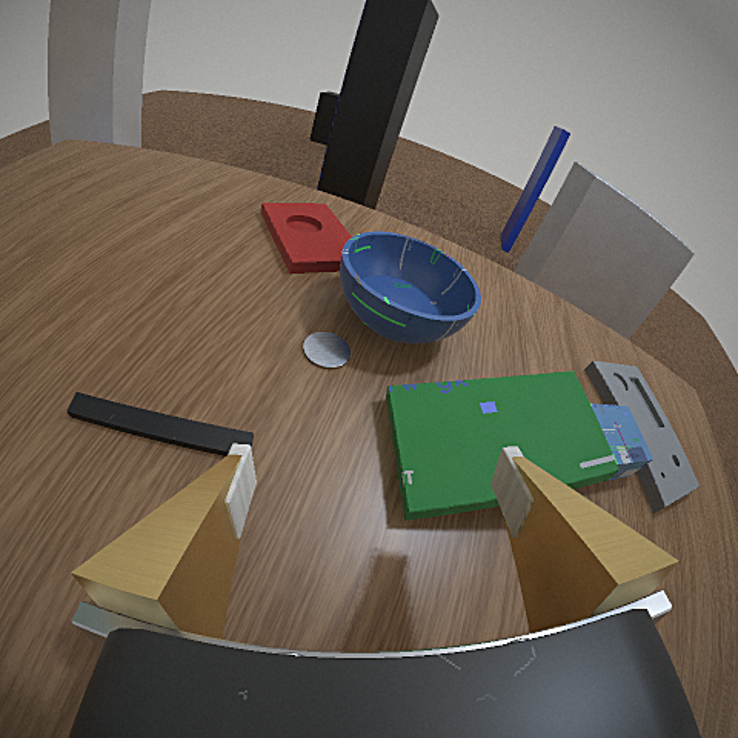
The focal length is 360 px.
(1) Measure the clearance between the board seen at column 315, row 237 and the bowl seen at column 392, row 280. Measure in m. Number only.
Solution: 0.01
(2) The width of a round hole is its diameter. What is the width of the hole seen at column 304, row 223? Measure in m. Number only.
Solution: 0.03
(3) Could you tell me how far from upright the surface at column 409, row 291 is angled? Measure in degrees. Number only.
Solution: 89
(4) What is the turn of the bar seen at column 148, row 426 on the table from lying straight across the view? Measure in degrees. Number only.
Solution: 0
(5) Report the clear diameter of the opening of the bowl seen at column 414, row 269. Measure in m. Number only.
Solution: 0.08
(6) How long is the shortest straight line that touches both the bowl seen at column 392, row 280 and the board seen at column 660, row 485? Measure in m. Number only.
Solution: 0.12
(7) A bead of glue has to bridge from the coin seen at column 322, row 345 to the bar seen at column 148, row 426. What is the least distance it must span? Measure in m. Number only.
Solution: 0.05
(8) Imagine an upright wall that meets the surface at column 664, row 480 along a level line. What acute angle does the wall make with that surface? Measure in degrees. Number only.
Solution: 89
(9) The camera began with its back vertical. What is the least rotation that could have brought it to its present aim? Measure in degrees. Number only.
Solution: 46
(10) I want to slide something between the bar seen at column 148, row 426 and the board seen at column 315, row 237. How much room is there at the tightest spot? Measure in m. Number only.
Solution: 0.12
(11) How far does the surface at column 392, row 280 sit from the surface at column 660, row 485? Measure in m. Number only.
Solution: 0.23
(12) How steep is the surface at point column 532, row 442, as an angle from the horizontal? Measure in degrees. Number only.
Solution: 15
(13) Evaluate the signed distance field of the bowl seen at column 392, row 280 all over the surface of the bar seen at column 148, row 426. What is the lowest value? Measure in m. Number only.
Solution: 0.08
